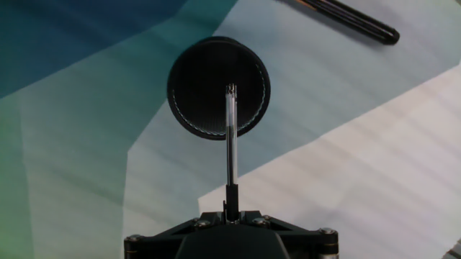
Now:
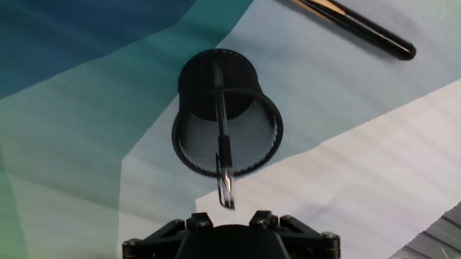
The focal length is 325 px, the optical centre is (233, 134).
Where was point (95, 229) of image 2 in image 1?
[99, 228]
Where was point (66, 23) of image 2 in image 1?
[85, 15]
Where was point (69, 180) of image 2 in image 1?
[78, 171]
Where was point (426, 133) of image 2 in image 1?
[429, 127]
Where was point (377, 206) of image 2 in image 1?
[391, 214]
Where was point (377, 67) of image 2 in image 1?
[365, 55]
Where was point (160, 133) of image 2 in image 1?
[163, 122]
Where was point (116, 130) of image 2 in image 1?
[123, 118]
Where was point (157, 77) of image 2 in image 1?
[160, 65]
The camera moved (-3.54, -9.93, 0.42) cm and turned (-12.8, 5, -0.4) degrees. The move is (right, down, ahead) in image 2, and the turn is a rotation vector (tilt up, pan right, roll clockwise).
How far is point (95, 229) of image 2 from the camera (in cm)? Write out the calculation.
Same point in image 1: (99, 228)
Lens distortion: small
Without the rotation = (99, 228) rotated by (12.8, -5, 0.4) degrees = (70, 154)
Parallax in y = 154 - 229 = -75 px
Pixels from centre = 154 - 134 = 20 px
Depth = (focal length · move down - pixels from centre · move ahead) / parallax = (325 · (-9.93) - 20 · 0.42) / (-75) = (-3227.25 - 8.4) / (-75) = -3235.65 / (-75) = 43.1 cm
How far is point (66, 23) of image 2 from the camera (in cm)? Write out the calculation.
Same point in image 1: (85, 15)
Lens distortion: small
Without the rotation = (85, 15) rotated by (12.8, -5, 0.4) degrees = (29, -87)
Parallax in y = -87 - 23 = -110 px
Pixels from centre = -87 - 134 = -221 px
Depth = (focal length · move down - pixels from centre · move ahead) / parallax = (325 · (-9.93) - (-221) · 0.42) / (-110) = (-3227.25 - (-92.82)) / (-110) = -3134.43 / (-110) = 28.5 cm
